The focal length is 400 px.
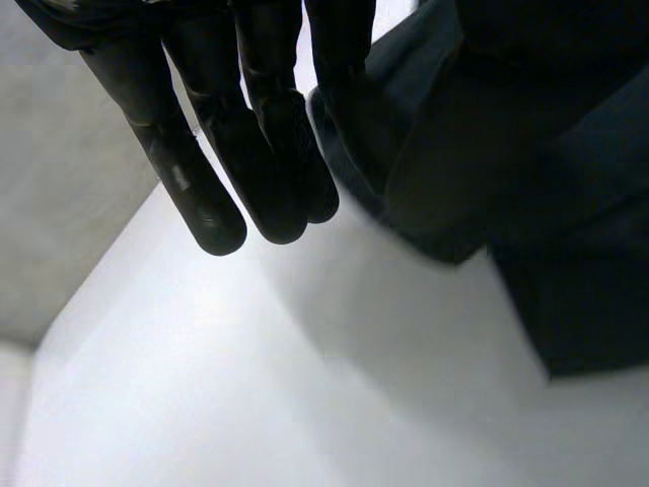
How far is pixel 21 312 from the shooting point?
1.665 ft

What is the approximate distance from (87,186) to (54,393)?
24.3cm

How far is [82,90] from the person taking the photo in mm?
457

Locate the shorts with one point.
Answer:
(568, 255)

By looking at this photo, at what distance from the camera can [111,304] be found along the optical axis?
1.393 feet

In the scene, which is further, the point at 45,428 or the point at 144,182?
the point at 144,182

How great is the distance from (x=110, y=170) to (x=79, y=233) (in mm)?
91

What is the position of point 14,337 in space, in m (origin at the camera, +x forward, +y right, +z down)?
(0.512, -0.404, 0.118)

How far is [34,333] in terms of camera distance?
0.52m

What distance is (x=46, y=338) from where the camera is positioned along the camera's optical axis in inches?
20.15

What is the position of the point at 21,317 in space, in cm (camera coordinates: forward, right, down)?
(50.9, -39.2, 9.1)

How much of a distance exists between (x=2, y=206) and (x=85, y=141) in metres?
0.12

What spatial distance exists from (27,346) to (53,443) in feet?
0.78

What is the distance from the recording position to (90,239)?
0.52 meters

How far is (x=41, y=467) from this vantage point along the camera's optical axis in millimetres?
338

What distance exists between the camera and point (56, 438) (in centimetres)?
34.7

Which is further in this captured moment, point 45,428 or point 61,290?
point 61,290
